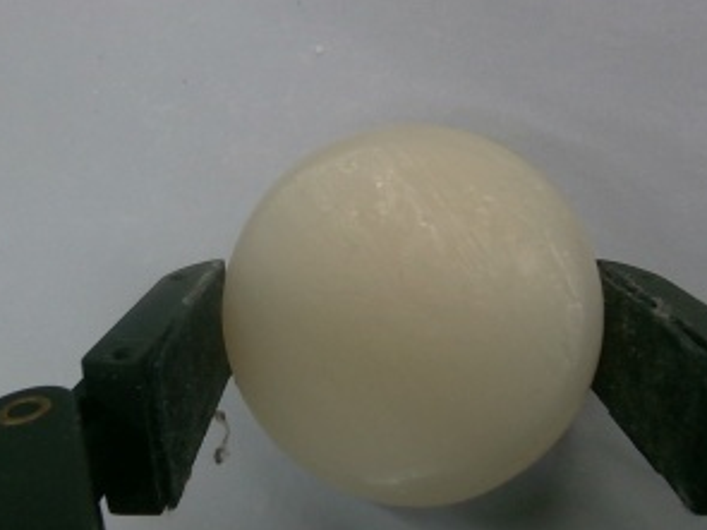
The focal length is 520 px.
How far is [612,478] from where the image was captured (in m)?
0.101

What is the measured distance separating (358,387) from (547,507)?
5.5 centimetres

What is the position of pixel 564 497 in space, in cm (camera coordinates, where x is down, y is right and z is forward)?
(4.6, 4.2, 10.3)

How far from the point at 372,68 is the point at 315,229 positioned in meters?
0.064

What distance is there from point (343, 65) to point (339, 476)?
0.309 ft

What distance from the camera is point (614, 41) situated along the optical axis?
0.375 feet

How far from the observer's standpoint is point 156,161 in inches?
5.29

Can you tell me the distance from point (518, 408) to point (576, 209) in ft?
0.181

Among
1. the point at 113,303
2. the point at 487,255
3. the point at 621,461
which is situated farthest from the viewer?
the point at 113,303

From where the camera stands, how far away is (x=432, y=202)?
7.6 centimetres

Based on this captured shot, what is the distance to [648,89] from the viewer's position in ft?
0.365

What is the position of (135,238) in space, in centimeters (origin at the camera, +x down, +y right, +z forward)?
(-0.7, -5.5, 13.2)

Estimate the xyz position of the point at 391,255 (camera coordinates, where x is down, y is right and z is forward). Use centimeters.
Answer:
(-0.1, 0.6, 7.6)

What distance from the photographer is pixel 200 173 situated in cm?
13.1

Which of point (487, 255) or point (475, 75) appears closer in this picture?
point (487, 255)

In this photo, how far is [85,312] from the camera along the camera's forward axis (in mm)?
132

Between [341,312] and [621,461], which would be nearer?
[341,312]

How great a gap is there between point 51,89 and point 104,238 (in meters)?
0.047

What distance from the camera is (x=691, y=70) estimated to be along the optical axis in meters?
0.110

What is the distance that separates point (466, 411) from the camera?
7.4cm

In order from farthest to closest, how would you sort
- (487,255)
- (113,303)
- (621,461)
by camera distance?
1. (113,303)
2. (621,461)
3. (487,255)

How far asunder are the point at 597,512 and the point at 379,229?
7.4 cm

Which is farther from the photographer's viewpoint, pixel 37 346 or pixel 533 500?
pixel 37 346
